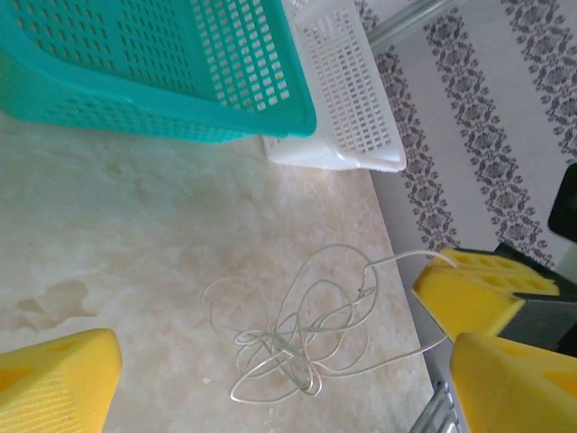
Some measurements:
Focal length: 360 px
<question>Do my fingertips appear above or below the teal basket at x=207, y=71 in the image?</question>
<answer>below</answer>
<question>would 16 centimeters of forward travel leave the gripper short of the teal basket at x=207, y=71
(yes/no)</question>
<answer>yes</answer>
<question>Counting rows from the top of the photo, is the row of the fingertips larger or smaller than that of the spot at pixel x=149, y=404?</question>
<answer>smaller</answer>
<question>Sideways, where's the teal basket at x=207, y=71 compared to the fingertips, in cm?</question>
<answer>8.5 left</answer>
